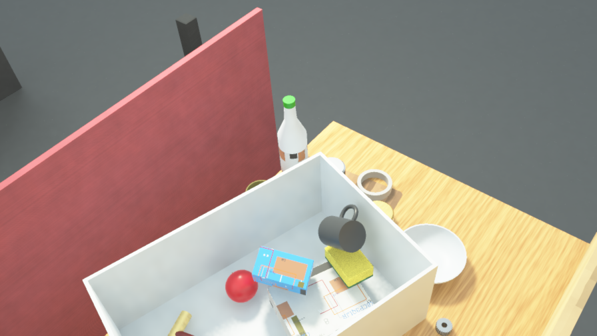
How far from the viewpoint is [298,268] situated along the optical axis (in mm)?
1204

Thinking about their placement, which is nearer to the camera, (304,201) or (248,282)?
(248,282)

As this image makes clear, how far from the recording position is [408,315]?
118.5 cm

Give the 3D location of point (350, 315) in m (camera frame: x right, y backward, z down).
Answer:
(0.113, -1.213, 0.324)

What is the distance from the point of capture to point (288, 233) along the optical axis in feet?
4.745

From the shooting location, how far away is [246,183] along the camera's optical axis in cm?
199.5

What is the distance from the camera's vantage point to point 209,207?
187.5 centimetres

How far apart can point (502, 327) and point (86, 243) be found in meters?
1.066

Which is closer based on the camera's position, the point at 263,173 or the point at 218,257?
the point at 218,257

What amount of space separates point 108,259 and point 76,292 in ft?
0.393

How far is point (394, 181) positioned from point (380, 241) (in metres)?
0.325

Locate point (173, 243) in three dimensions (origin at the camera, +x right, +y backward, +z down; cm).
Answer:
(-27.4, -121.4, 16.6)

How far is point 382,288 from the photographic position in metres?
1.320

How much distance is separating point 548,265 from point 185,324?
87.5cm

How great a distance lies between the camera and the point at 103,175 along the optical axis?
56.11 inches

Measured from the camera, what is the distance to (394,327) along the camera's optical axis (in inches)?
46.31

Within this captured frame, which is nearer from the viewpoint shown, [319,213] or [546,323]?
[546,323]
